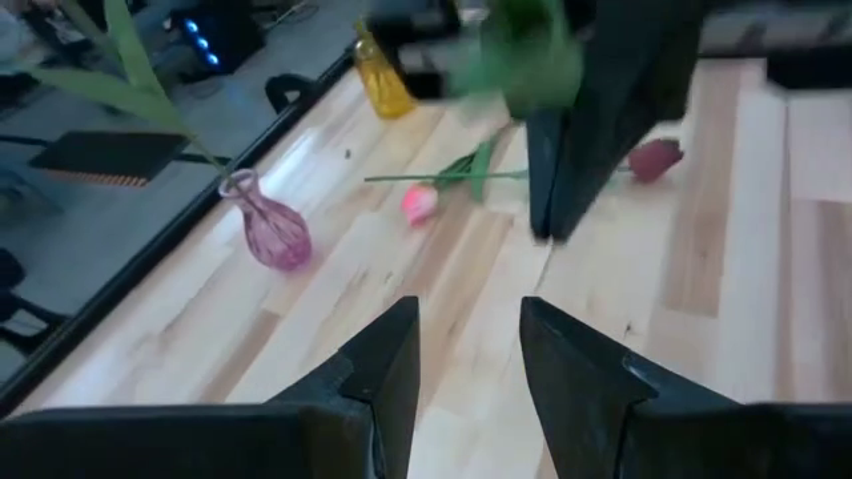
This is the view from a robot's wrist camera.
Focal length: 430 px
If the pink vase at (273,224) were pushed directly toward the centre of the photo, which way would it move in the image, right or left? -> Right.
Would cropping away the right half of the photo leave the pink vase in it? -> Yes.
